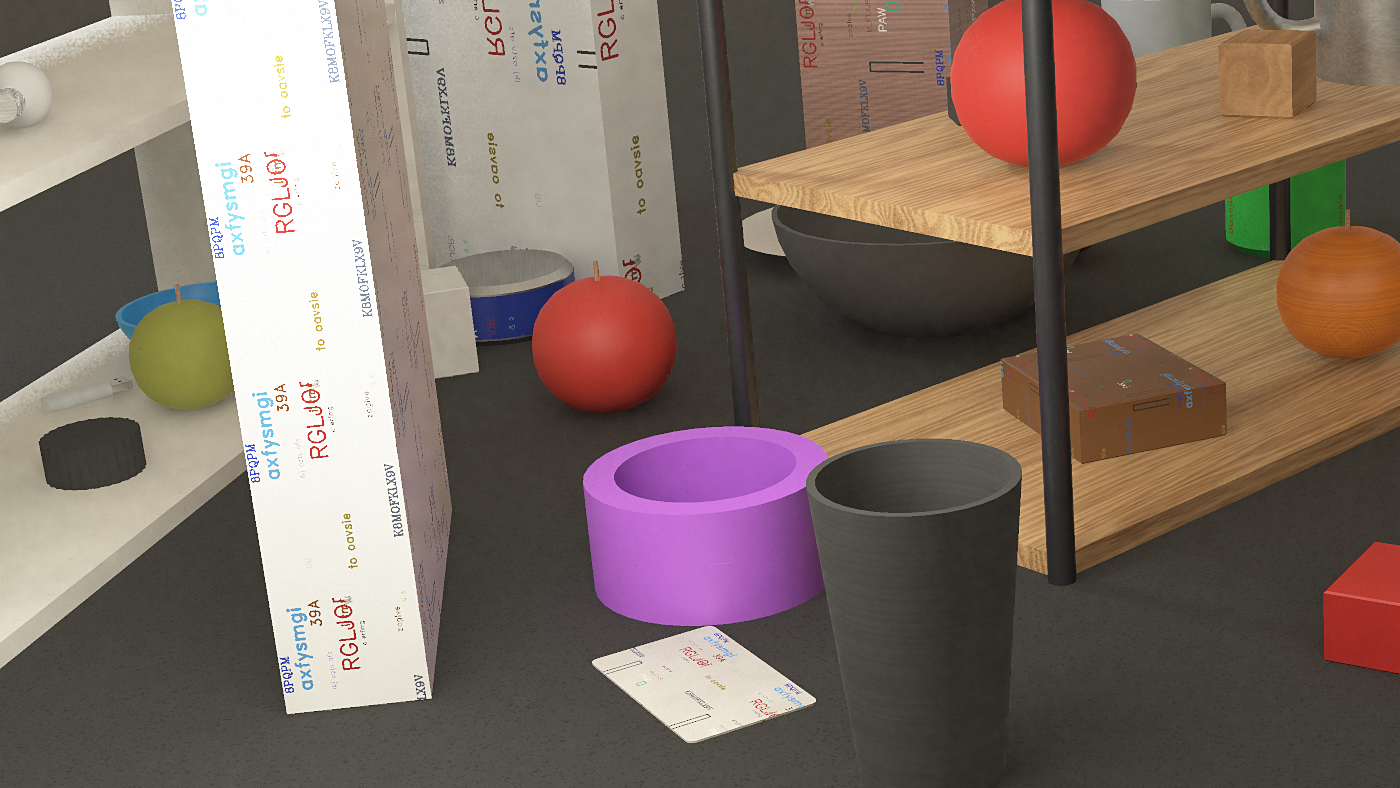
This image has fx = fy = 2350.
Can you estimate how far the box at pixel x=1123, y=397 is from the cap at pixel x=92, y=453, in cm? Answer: 48.7 cm
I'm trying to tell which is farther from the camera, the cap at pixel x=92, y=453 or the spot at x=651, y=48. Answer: The spot at x=651, y=48
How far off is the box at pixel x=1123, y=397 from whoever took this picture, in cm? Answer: 104.3 cm
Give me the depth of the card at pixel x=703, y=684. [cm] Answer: 88.6 cm
